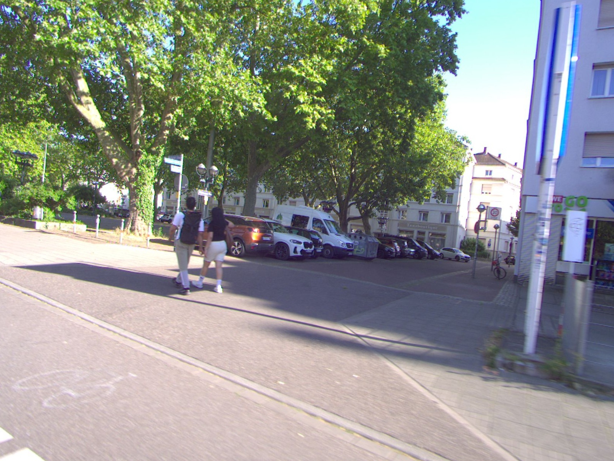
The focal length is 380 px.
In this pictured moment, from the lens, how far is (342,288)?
32.8ft

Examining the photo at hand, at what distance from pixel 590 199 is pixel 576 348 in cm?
1430

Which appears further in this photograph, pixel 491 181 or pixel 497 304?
pixel 491 181

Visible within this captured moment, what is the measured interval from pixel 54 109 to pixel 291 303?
22.2m

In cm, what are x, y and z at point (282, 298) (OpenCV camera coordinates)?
(-50, 135, 780)

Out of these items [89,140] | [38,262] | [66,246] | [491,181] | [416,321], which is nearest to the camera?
[416,321]

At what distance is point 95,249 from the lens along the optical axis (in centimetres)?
1336

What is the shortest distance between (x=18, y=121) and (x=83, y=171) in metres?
48.5

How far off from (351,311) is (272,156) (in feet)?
52.3

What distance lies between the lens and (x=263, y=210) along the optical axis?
77052 millimetres

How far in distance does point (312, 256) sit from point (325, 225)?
452 centimetres

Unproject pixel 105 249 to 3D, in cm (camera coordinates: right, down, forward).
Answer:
(-712, 64, 1373)

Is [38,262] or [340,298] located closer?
[340,298]

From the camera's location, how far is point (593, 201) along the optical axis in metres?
15.3

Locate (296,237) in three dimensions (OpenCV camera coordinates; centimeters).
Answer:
(-49, 33, 1715)

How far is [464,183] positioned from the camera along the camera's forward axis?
58865 mm

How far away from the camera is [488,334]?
19.4 ft

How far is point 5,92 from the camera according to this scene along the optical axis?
23.4 m

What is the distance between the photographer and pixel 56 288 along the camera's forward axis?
286 inches

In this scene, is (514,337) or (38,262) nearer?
(514,337)

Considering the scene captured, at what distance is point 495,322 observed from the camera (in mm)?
7118

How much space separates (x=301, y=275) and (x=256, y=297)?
442cm

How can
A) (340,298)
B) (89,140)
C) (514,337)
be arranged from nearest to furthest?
1. (514,337)
2. (340,298)
3. (89,140)
